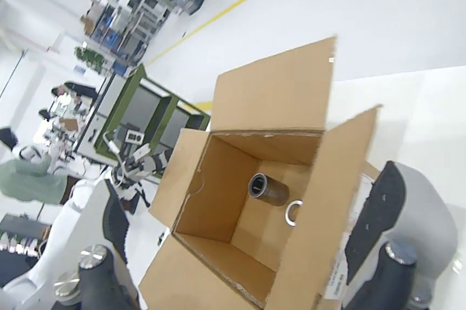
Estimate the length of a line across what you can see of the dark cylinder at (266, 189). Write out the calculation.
True size: about 8.7 cm
Endpoints: (249, 181), (287, 199)
Size in pixels = sqrt((287 - 249)^2 + (199 - 181)^2) = 42 px
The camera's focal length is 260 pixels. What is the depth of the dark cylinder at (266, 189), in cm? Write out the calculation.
Depth = focal length * true size / size in pixels = 260 * 8.7 / 42 = 53.9 cm
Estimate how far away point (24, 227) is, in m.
4.48
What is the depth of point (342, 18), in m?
1.53
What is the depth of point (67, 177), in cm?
236.4
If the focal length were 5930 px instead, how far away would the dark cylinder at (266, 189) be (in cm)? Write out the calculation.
Depth = focal length * true size / size in pixels = 5930 * 8.7 / 42 = 1228.4 cm
